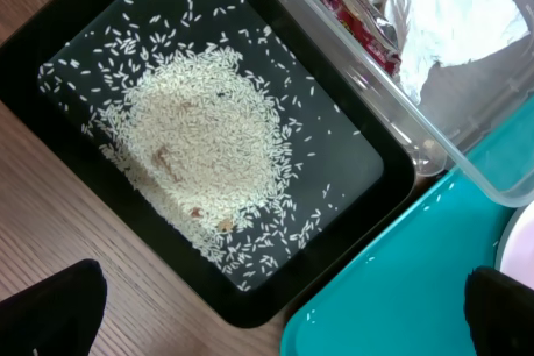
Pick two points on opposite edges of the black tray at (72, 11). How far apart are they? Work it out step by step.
Real span ≈ 19.9 cm
Opposite edges: (111, 208), (304, 36)
Span in pixels = √((304 − 111)² + (208 − 36)²) = 259 px
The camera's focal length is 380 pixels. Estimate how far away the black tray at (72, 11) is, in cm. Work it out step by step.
Depth = focal length × real span / span in pixels = 380 × 19.9 / 259 = 29.2 cm
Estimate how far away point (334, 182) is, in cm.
32.0
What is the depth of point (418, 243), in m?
0.331
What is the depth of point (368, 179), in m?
0.323
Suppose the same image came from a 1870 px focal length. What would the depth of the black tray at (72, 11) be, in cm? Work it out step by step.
Depth = focal length × real span / span in pixels = 1870 × 19.9 / 259 = 143.7 cm
